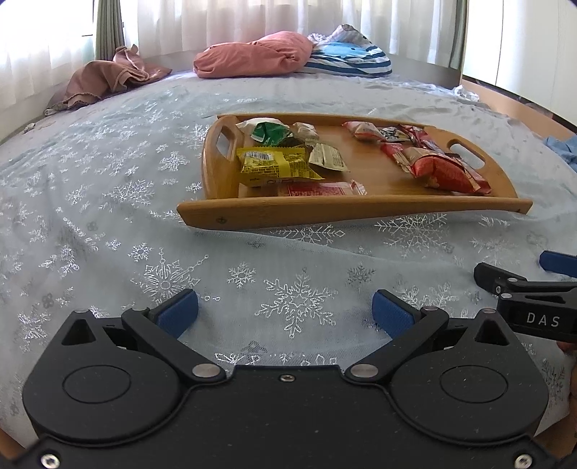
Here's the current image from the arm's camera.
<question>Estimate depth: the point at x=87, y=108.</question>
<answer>28.9 inches, roughly.</answer>
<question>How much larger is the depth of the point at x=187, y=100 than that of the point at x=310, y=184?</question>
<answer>13.3 inches behind.</answer>
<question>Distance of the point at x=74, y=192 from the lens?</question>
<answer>That's 9.4 inches.</answer>
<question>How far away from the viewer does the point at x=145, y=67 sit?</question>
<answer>I'd say 45.2 inches.</answer>
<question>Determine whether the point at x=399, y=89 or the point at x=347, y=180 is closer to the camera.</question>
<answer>The point at x=347, y=180.</answer>
